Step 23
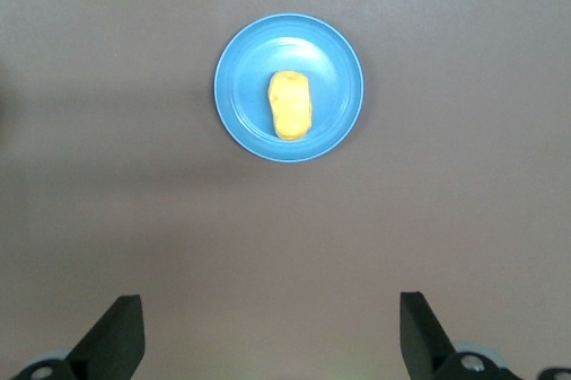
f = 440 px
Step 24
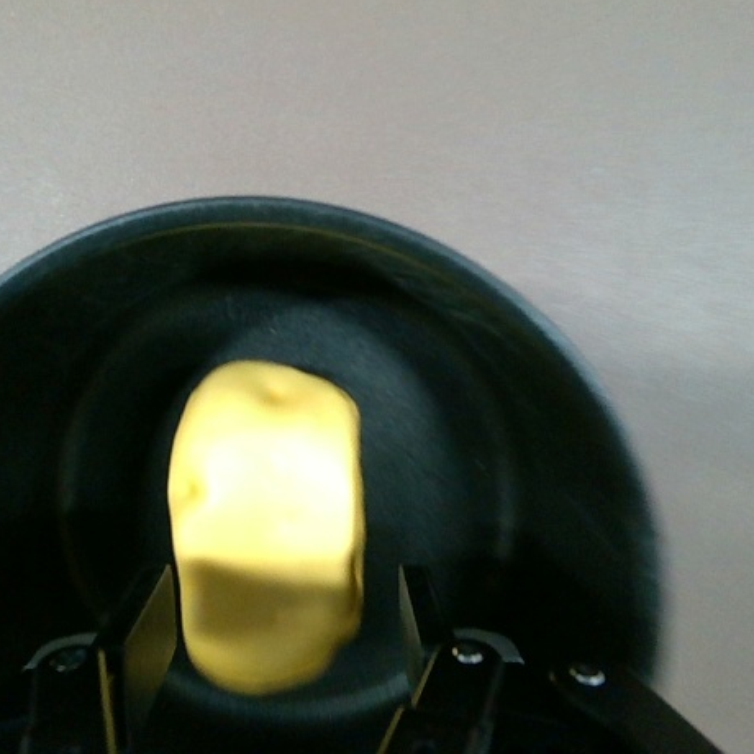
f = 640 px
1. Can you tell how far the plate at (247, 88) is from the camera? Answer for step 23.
~23.3 in.
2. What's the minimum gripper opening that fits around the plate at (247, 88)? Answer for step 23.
~7.7 in.
